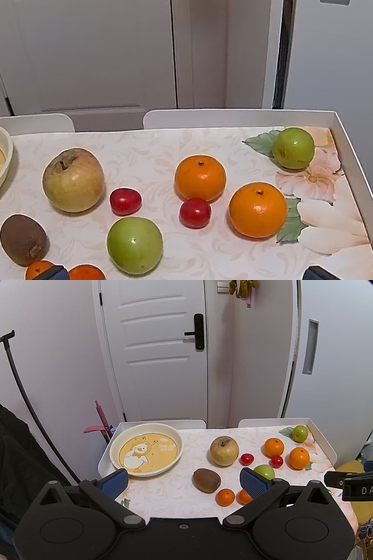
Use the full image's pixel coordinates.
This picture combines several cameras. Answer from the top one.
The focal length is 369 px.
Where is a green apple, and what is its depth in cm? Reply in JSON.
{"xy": [134, 245], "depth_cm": 33.7}
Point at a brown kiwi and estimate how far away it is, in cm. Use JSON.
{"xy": [23, 239], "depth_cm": 35.9}
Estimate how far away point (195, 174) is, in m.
0.407
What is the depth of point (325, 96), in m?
0.559
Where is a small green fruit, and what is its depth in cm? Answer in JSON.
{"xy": [294, 147], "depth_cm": 43.3}
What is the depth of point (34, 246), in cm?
35.9
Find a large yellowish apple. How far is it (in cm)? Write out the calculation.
Location: (74, 180)
Opposite edges: (60, 154), (88, 210)
Apparent size = sqrt((88 - 60)**2 + (210 - 154)**2) = 63 px
Real size ~ 7.2 cm
Depth = focal length * real size / apparent size = 369 * 7.2 / 63 = 42.2 cm
